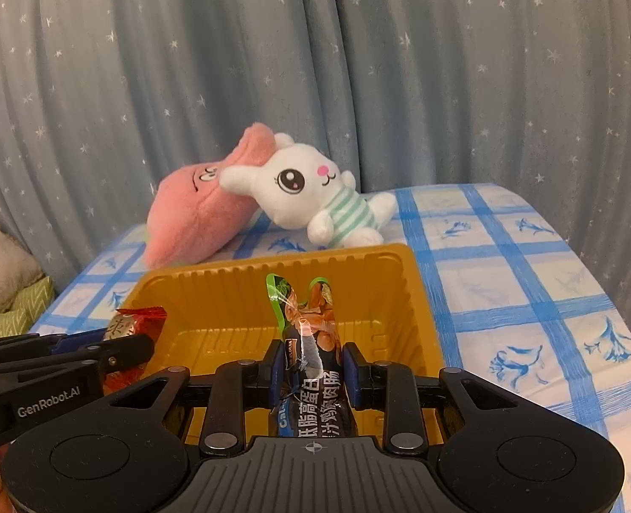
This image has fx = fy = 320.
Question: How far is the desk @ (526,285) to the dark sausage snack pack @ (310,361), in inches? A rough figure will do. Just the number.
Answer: 11

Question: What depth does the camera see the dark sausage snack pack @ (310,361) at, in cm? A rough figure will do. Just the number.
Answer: 12

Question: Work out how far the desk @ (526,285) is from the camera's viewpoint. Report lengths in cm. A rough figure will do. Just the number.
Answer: 28

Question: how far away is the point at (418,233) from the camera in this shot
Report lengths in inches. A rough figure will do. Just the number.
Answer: 16

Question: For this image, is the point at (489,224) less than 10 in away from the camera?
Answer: Nope

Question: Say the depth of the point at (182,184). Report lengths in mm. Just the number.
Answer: 381

